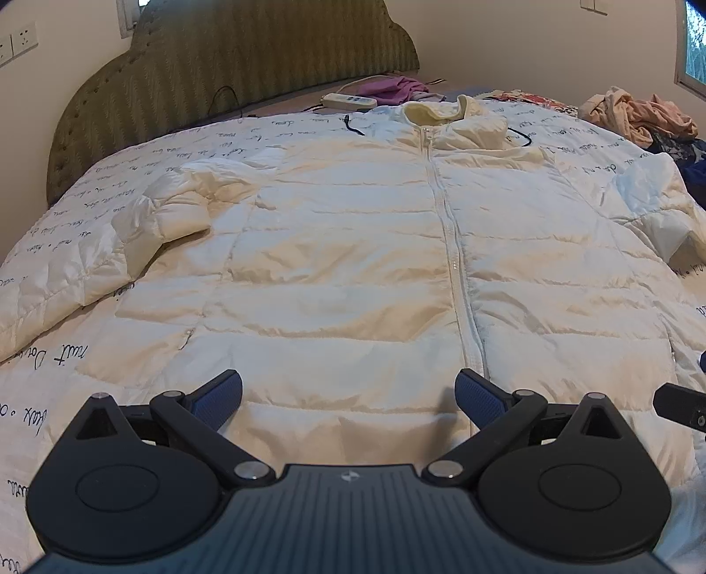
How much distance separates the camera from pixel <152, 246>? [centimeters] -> The depth is 25.1 centimeters.
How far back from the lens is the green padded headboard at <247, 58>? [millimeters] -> Maybe 940 millimeters.
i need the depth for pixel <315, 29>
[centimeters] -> About 109.1 centimeters from the camera.
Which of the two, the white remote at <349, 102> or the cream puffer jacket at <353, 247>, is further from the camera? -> Farther: the white remote
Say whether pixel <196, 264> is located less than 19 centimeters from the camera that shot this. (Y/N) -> N
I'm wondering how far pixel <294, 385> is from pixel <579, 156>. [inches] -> Best guess: 23.9 inches.
